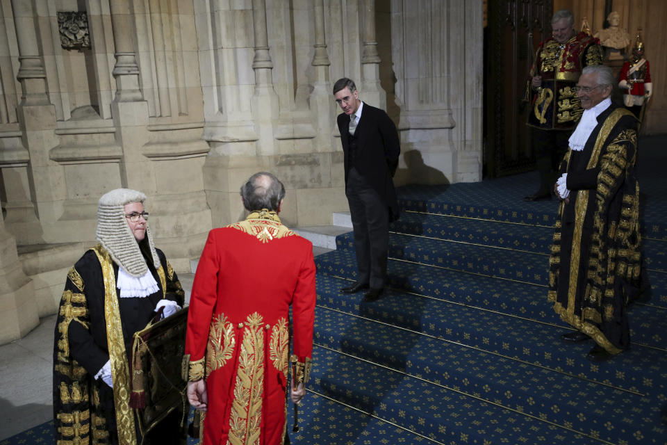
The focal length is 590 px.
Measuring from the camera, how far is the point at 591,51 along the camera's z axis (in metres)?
5.28

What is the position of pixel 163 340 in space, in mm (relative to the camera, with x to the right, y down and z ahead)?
(-730, 506, 2531)

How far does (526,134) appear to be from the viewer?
7754mm

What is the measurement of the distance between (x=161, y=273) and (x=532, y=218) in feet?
11.9

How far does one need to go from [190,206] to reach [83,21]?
7.15ft

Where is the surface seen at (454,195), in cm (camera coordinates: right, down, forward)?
(130, -29, 633)

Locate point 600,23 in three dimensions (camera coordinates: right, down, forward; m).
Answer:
(5.05, -3.76, 11.14)

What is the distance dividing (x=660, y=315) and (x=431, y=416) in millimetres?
1705

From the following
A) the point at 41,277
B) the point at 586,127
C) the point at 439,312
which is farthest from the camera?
the point at 41,277

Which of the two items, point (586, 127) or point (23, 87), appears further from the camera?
point (23, 87)

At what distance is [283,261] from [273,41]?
4.43 meters

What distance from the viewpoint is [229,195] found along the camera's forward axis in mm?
6242

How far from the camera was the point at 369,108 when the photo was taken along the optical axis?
14.7 feet

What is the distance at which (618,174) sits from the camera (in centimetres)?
334

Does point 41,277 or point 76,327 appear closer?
point 76,327

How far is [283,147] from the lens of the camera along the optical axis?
636 centimetres

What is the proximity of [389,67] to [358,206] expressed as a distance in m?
3.06

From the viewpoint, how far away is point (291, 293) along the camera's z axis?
2.42 meters

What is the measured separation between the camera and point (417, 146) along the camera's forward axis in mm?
7148

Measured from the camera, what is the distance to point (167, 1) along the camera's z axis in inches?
239

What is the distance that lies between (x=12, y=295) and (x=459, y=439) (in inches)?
151

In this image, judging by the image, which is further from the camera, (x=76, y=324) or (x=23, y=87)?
(x=23, y=87)

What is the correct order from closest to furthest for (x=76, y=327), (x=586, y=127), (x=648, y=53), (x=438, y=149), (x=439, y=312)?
(x=76, y=327) < (x=586, y=127) < (x=439, y=312) < (x=438, y=149) < (x=648, y=53)
